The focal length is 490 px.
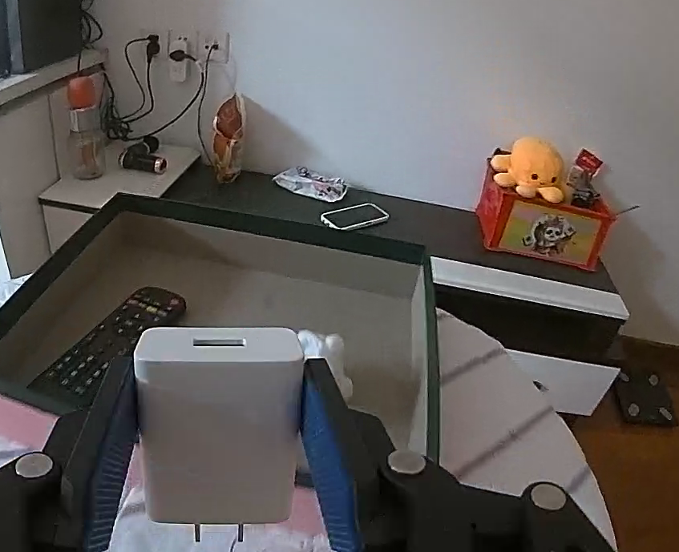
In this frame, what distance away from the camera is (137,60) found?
3.820 ft

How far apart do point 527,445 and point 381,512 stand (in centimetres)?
28.2

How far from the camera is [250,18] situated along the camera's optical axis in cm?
110.3

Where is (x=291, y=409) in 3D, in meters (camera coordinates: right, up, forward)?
(-0.010, -0.031, 0.111)

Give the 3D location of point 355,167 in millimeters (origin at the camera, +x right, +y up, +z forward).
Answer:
(48, 286, 1304)

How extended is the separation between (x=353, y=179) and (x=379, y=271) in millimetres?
942

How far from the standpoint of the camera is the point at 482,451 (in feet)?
1.002

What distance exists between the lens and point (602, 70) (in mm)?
1088

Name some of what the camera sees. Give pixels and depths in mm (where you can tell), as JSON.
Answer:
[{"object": "orange toy box", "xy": [543, 221], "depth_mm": 1111}, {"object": "black remote", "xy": [106, 341], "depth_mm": 306}, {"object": "white plug charger", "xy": [218, 421], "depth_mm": 109}, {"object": "phone", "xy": [354, 217]}]

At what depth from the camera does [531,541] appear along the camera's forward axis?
0.065 meters

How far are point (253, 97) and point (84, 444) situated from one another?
49.57 inches

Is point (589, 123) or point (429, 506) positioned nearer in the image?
point (429, 506)

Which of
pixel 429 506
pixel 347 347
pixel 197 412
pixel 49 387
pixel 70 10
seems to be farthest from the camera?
pixel 70 10

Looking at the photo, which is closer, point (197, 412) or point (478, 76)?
point (197, 412)

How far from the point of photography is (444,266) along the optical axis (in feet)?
3.537

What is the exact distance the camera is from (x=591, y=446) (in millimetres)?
1214

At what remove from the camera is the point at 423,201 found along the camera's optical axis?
4.371 ft

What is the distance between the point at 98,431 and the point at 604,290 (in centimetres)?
124.5
